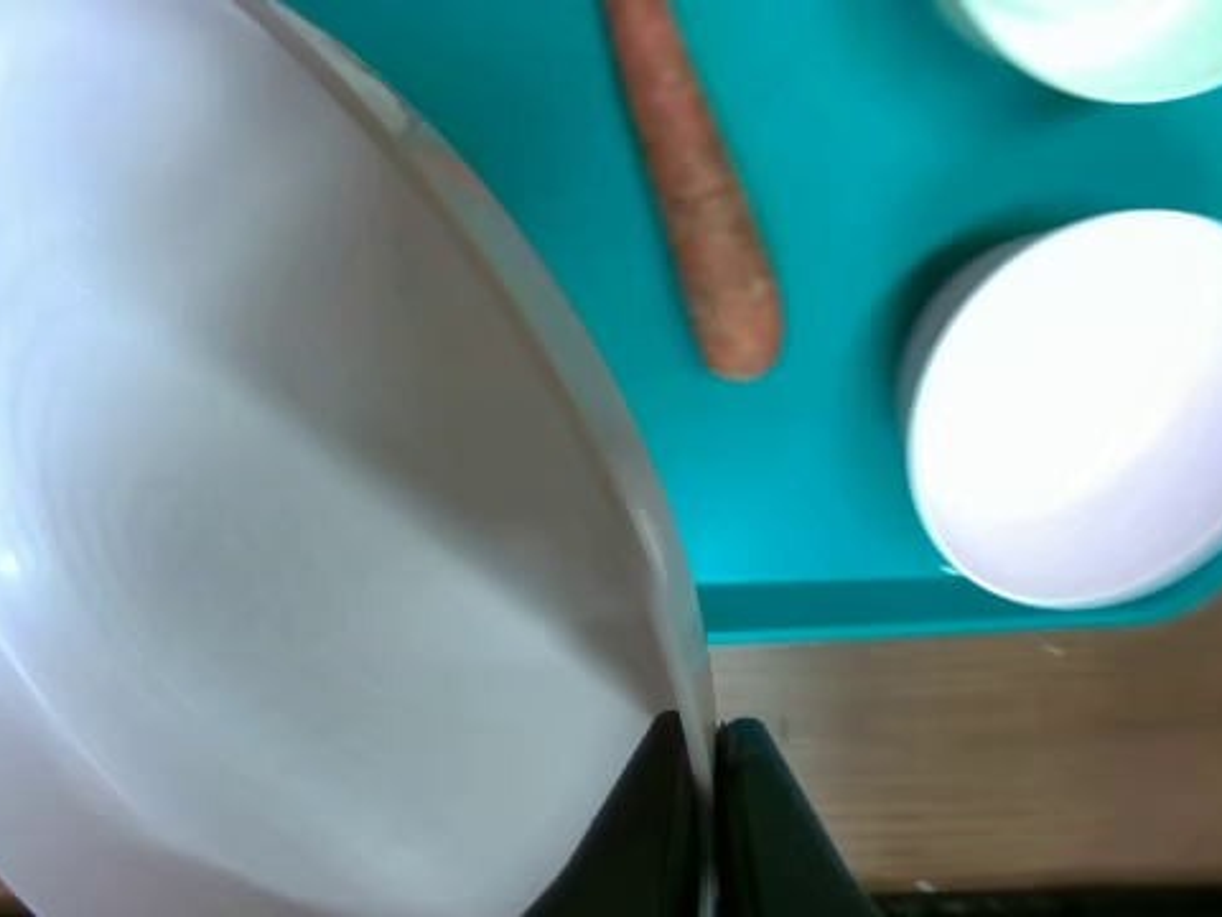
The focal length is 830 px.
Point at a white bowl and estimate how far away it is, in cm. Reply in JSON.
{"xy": [1111, 365], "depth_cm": 27.7}
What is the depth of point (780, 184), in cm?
24.6
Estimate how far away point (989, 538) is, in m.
0.276
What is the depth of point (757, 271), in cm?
22.9
